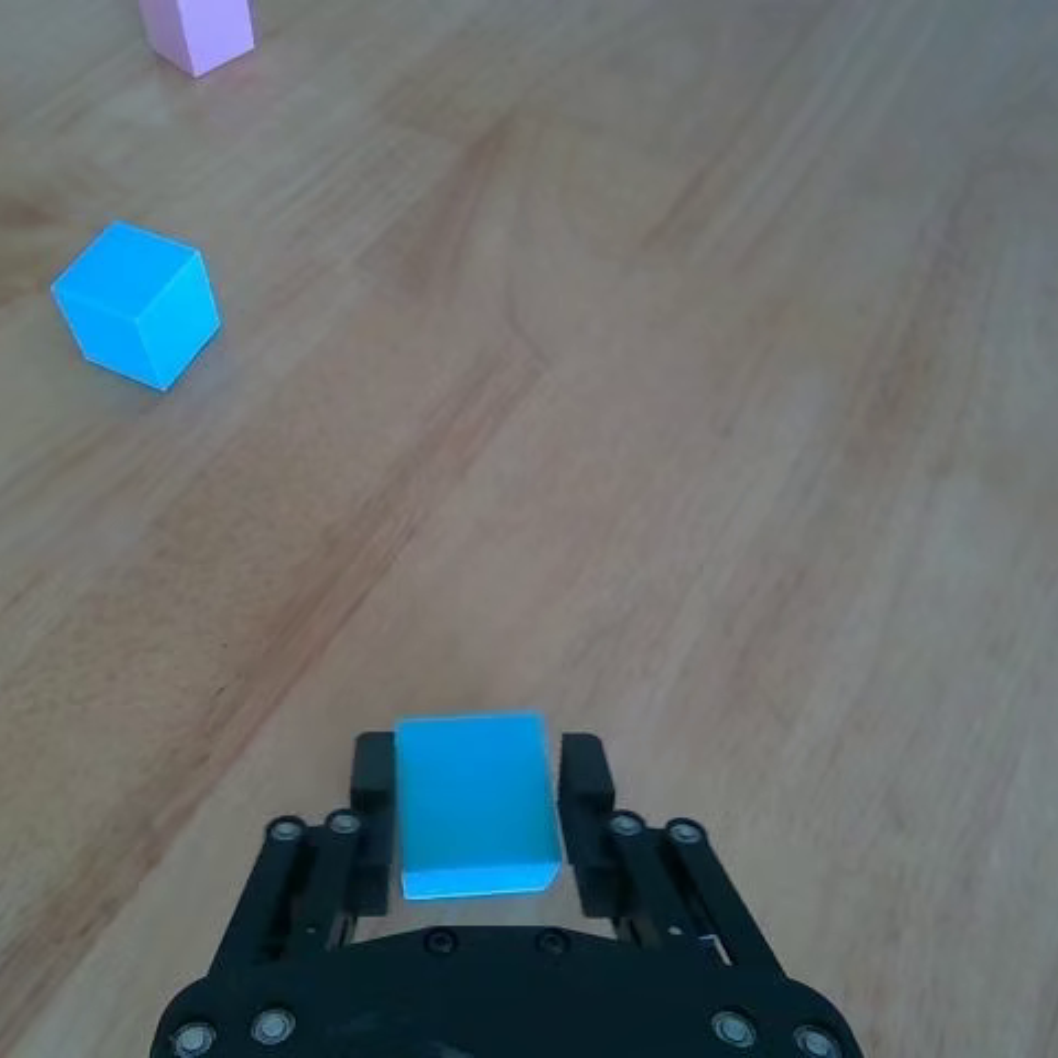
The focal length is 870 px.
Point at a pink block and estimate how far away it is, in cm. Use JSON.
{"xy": [197, 34], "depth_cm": 32.7}
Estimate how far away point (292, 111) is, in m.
0.329
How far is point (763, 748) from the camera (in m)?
0.202
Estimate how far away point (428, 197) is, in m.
0.303
